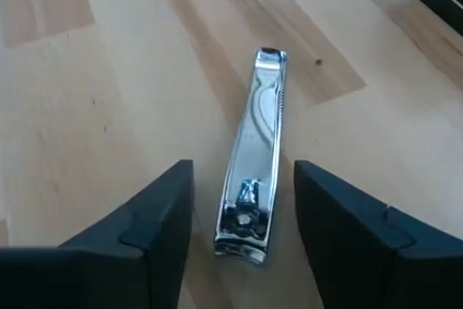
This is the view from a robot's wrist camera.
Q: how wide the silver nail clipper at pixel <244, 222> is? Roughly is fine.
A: 14 mm.
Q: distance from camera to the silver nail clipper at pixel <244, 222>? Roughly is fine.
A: 95 mm.
